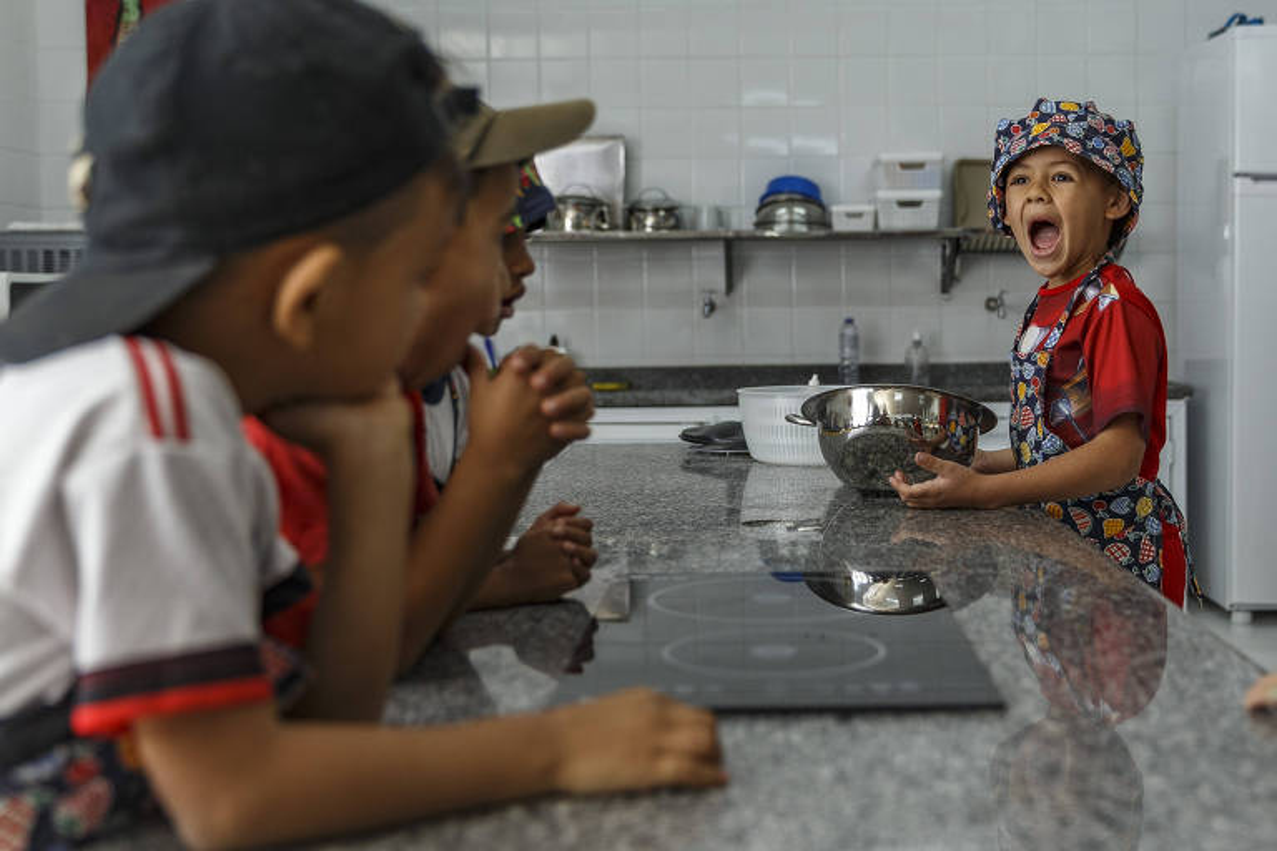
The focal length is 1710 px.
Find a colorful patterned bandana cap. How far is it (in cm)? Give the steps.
Position in the image: (1074, 140)
Endpoints: (995, 147), (1143, 155)
Size in pixels = sqrt((1143 - 995)^2 + (155 - 147)^2) = 148 px
Real size ≈ 22.1 cm
Depth = focal length * real size / size in pixels = 1710 * 22.1 / 148 = 255.3 cm
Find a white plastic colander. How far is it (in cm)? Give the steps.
Position in the image: (775, 427)
Endpoints: (757, 388), (805, 466)
Size in pixels = sqrt((805 - 757)^2 + (466 - 388)^2) = 92 px
Real size ≈ 14.3 cm
Depth = focal length * real size / size in pixels = 1710 * 14.3 / 92 = 265.8 cm
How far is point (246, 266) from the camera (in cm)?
120.4
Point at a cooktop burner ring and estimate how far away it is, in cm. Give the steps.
Position in the image: (774, 654)
Endpoints: (660, 654), (885, 654)
Size in pixels = 885 - 660 = 225 px
Real size ≈ 19.7 cm
Depth = focal length * real size / size in pixels = 1710 * 19.7 / 225 = 149.7 cm
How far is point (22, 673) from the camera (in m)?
1.18
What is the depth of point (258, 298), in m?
1.21
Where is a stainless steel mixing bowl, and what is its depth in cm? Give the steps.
Position in the image: (892, 429)
Endpoints: (787, 419), (996, 423)
Size in pixels = sqrt((996 - 787)^2 + (423 - 419)^2) = 209 px
Real size ≈ 27.4 cm
Depth = focal length * real size / size in pixels = 1710 * 27.4 / 209 = 224.2 cm
